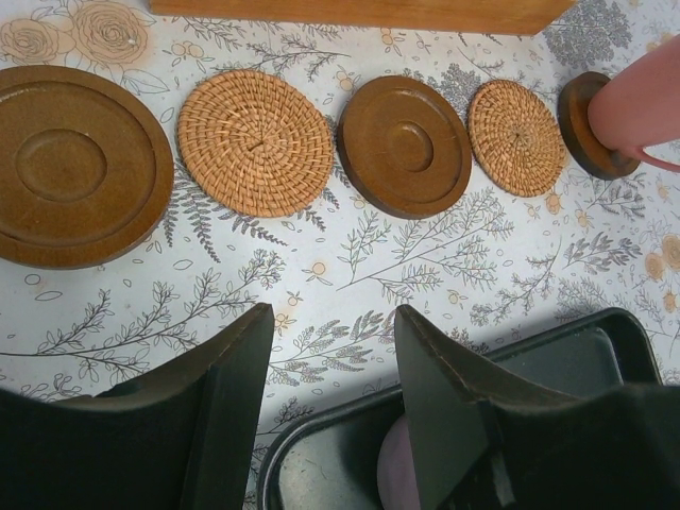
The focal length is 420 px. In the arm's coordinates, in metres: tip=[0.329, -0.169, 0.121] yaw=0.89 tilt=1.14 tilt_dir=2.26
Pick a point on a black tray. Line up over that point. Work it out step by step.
Black tray: at (320, 464)
Where the gripper would land: (261, 328)
Gap right in the picture: about 0.039 m
Gap up in the picture: about -0.079 m
Picture right, in the arm's axes = (cos(yaw), sin(yaw)) = (cos(0.89), sin(0.89)) = (0.629, 0.777)
Picture up, in the arm's axes = (-sin(yaw), cos(yaw)) = (-0.777, 0.629)
Move = gap right * picture right + gap up * picture up = 0.039 * (0.629, 0.777) + (-0.079) * (-0.777, 0.629) = (0.086, -0.019) m
New position = tip + move = (0.329, -0.169) + (0.086, -0.019) = (0.415, -0.188) m
Distance to move = sqrt(0.086^2 + (-0.019)^2) = 0.088 m
Lined up already (within 0.02 m)? 0.088 >= 0.02, so no
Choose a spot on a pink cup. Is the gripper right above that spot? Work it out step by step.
Pink cup: at (633, 114)
Where the gripper would land: (261, 328)
Gap right in the picture: about 0.301 m
Gap up in the picture: about 0.185 m
Picture right, in the arm's axes = (cos(yaw), sin(yaw)) = (cos(0.89), sin(0.89)) = (0.629, 0.777)
Picture up, in the arm's axes = (-sin(yaw), cos(yaw)) = (-0.777, 0.629)
Move = gap right * picture right + gap up * picture up = 0.301 * (0.629, 0.777) + 0.185 * (-0.777, 0.629) = (0.046, 0.350) m
New position = tip + move = (0.329, -0.169) + (0.046, 0.350) = (0.375, 0.181) m
Distance to move = sqrt(0.046^2 + 0.350^2) = 0.353 m
Lined up (within 0.02 m)? 0.353 >= 0.02, so no
